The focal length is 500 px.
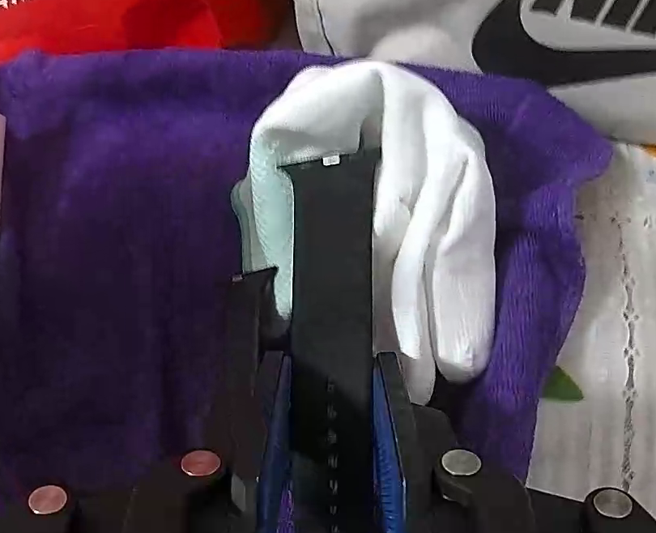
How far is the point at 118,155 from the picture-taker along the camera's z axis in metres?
0.229

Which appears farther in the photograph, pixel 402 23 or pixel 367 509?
pixel 402 23

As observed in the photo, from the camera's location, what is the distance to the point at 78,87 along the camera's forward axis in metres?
0.239

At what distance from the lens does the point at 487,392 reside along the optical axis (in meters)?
0.122

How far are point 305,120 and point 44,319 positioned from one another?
138mm

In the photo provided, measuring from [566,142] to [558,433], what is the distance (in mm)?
97

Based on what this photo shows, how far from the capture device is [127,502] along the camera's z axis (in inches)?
2.93

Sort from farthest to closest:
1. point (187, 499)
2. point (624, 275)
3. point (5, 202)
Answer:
1. point (5, 202)
2. point (624, 275)
3. point (187, 499)

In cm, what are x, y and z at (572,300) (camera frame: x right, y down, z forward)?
(7.1, 1.0, 13.3)

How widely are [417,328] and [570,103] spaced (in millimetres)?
117

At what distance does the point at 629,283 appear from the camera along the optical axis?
6.29 inches

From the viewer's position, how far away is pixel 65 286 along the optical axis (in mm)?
192

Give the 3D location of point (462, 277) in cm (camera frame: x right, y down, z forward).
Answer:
(3.4, 0.3, 12.3)

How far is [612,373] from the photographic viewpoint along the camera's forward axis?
146 mm

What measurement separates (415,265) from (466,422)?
43 millimetres

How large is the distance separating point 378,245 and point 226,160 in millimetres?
113

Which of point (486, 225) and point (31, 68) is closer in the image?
point (486, 225)

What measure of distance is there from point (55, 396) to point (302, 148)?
5.11 inches

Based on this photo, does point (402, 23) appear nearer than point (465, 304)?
No

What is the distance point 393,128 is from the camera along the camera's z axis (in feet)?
0.402

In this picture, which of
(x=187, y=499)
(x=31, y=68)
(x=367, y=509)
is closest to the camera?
(x=187, y=499)

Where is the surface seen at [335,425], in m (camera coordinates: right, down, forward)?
(0.002, 0.038, 0.117)

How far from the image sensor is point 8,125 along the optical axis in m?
0.257
